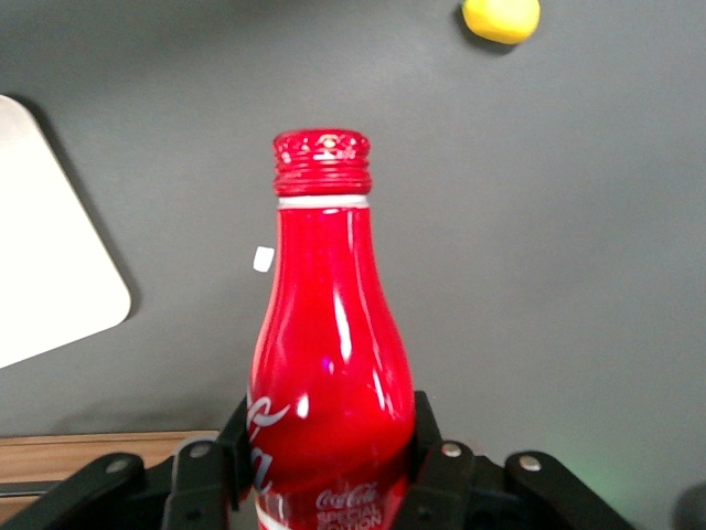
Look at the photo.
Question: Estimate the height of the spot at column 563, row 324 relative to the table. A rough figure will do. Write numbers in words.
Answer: Zero millimetres.

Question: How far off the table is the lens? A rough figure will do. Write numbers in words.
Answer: Four hundred ninety-seven millimetres.

